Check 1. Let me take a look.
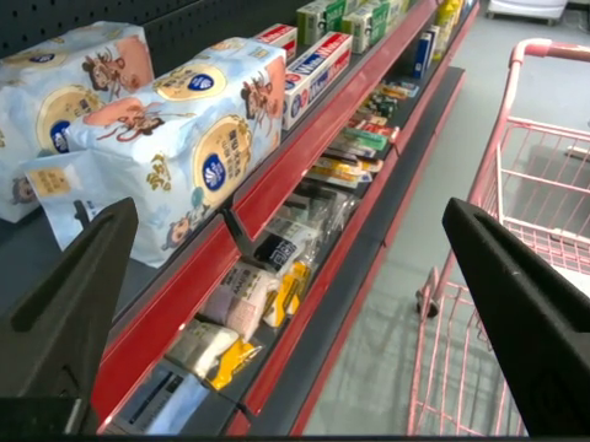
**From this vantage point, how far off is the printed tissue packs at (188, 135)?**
275 mm.

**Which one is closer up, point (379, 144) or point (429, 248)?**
Point (379, 144).

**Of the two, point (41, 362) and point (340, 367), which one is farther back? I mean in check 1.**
Point (340, 367).

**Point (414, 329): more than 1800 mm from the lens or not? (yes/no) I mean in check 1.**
No.

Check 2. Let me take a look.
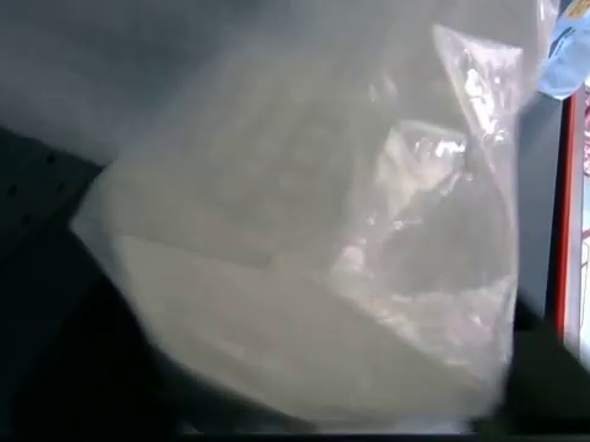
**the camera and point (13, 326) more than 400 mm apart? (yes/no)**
No.

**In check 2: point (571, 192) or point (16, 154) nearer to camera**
Point (16, 154).

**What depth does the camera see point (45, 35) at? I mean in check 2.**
175 mm.

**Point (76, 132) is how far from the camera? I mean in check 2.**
209 mm.

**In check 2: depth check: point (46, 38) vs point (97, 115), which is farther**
Point (97, 115).

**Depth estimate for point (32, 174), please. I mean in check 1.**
248 mm.

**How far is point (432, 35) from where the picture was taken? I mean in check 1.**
1444 mm.

